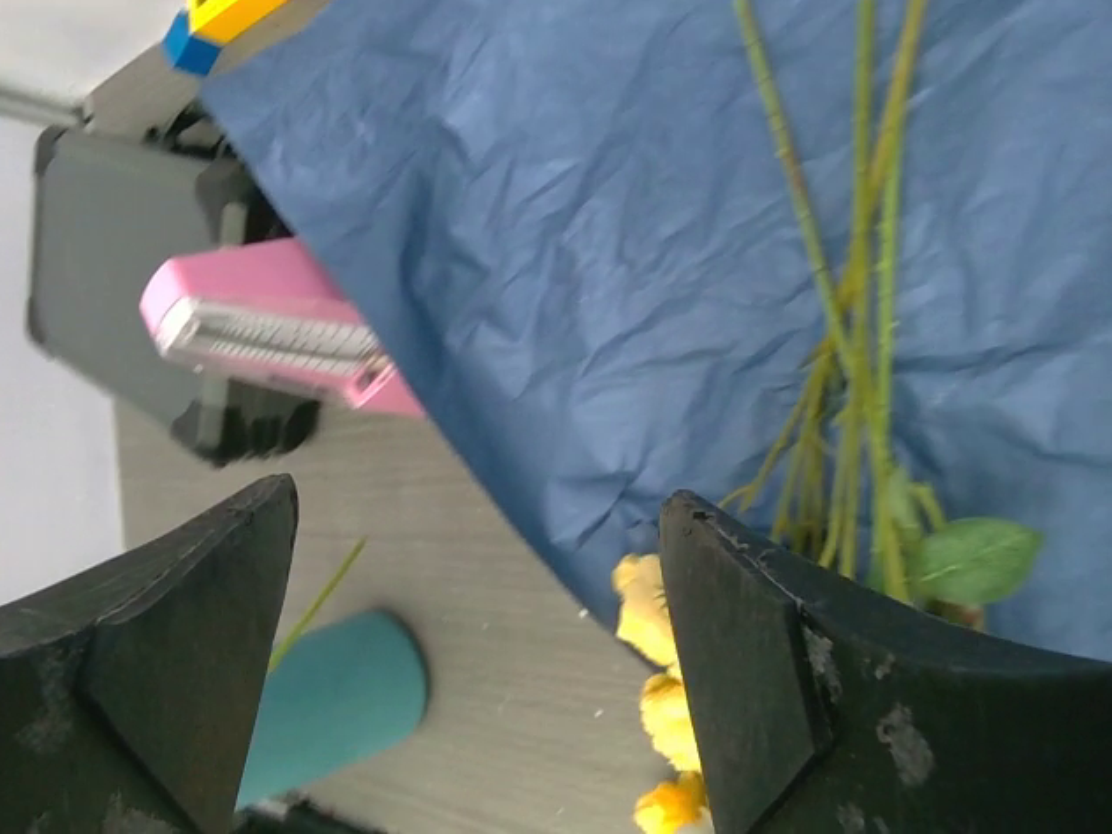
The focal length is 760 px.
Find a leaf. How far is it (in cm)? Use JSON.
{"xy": [973, 562], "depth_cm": 28.9}
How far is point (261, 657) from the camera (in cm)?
13.2
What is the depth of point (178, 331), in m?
0.378
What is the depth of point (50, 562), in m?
0.844
